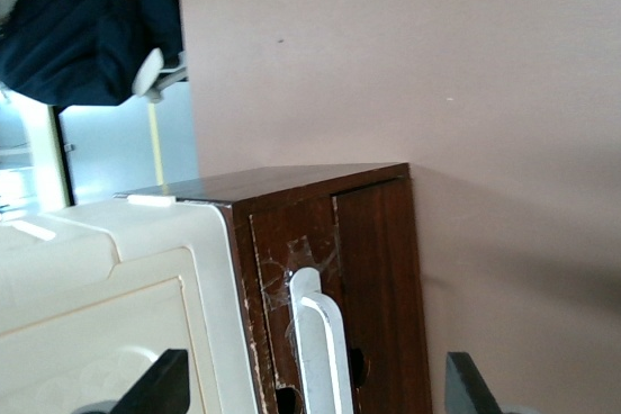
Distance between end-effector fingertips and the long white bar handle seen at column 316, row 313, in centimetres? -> About 19.3 centimetres.
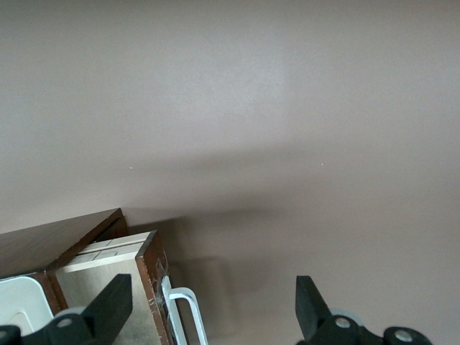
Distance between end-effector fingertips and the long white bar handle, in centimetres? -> About 23.9 centimetres.
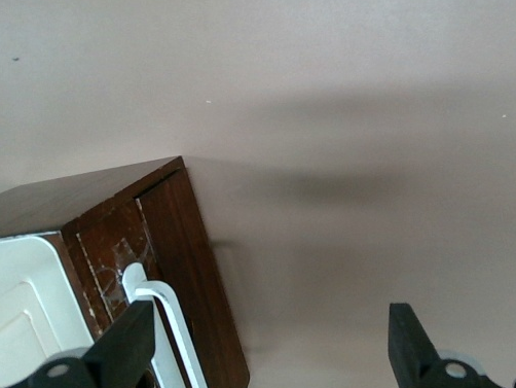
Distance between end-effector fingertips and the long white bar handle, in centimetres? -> About 25.7 centimetres.
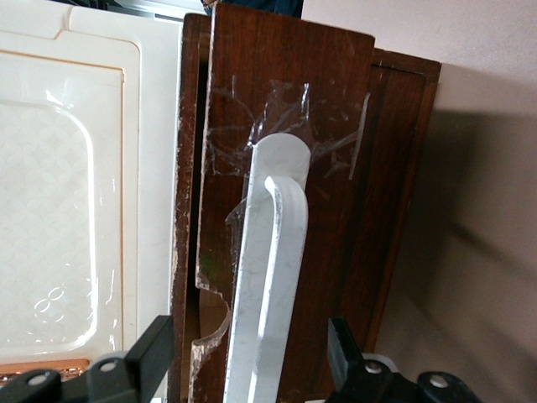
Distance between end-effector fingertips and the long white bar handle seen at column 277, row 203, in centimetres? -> About 5.9 centimetres.
